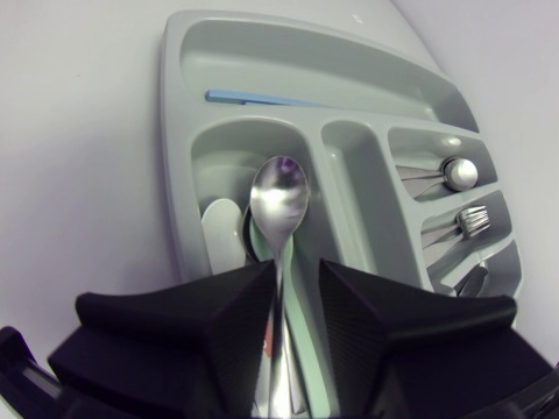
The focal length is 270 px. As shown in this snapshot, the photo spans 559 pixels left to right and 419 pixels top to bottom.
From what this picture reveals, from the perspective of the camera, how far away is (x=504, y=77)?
329 mm

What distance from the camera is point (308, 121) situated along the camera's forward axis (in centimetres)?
13.0

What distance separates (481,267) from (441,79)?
241mm

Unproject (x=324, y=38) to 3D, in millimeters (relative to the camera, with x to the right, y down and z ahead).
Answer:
(32, -129, 169)

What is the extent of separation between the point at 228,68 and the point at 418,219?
0.529 feet

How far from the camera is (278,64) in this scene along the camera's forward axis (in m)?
0.183

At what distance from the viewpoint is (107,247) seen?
0.350ft

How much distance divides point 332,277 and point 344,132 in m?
0.098

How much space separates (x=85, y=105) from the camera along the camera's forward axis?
0.114m

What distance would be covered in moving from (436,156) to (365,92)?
11.4cm

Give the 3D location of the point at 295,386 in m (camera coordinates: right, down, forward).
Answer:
(0.006, 0.096, 0.119)

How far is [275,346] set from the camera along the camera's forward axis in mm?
121

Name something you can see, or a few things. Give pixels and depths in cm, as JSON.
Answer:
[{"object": "thin blue stick", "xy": [259, 98], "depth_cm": 16.4}, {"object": "whitish utensil", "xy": [220, 234], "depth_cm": 12.6}, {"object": "shiny steel spoon", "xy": [278, 198], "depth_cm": 12.1}]

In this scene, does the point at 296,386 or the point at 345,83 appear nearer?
the point at 296,386

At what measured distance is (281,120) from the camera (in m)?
0.124

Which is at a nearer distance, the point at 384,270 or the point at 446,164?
the point at 384,270

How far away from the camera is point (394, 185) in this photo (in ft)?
0.466

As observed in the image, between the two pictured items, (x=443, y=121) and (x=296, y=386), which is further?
(x=443, y=121)
